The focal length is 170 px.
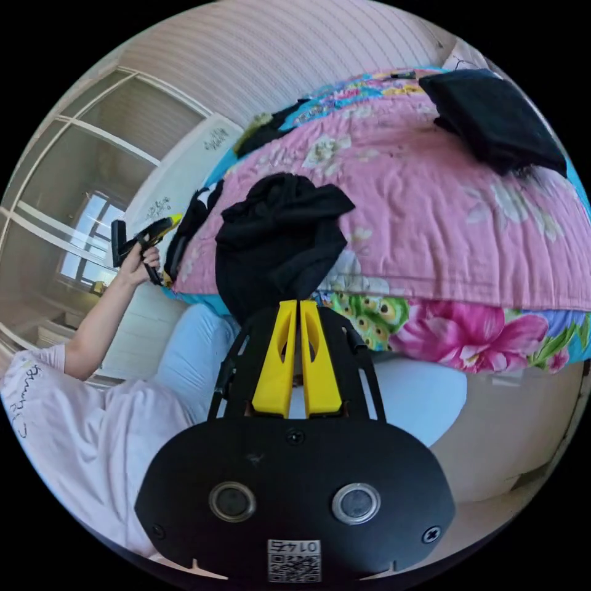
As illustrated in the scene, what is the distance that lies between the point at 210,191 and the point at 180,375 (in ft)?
3.163

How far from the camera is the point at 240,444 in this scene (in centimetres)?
4.1

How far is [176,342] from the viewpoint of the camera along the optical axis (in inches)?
18.20

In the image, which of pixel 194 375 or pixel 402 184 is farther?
pixel 194 375

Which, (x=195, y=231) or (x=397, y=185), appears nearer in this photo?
(x=397, y=185)

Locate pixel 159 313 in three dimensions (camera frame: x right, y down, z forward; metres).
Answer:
(-1.238, 0.099, 1.270)

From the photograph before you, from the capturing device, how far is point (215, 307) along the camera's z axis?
1.881 feet

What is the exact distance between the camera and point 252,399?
0.197 ft

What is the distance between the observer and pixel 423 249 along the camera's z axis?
0.199 m

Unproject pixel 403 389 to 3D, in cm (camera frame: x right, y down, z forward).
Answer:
(15.7, 12.8, 20.6)

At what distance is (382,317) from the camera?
23.6 cm

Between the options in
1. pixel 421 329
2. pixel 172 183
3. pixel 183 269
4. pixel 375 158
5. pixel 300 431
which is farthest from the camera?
pixel 172 183

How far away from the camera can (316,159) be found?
1.367 feet

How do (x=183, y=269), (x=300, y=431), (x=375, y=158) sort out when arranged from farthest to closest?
(x=183, y=269), (x=375, y=158), (x=300, y=431)

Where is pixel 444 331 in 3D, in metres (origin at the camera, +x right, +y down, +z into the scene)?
(0.199, 0.040, 0.181)

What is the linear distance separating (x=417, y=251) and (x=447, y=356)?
0.154 meters

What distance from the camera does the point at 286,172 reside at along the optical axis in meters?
0.484

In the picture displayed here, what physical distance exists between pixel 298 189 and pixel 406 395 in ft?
1.496

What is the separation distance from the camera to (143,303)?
115.4cm

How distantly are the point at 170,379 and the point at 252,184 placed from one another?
73.4cm

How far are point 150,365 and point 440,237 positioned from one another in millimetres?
1961

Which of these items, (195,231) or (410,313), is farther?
(195,231)

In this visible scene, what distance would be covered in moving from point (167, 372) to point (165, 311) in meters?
1.275
